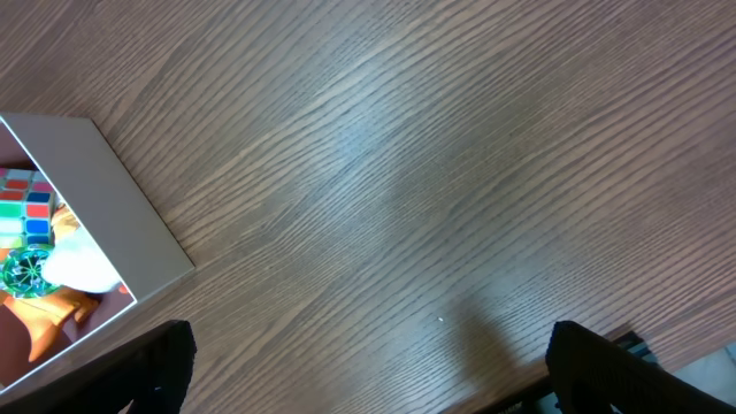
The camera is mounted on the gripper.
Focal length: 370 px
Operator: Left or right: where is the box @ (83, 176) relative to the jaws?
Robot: Left.
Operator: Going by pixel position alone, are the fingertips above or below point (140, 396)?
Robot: Above.
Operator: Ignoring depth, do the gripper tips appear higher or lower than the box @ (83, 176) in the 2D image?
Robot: Lower.
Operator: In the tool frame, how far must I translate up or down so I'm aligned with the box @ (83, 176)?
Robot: Down 1.7 in.
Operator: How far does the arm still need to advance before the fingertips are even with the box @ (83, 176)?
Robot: 9.5 in.
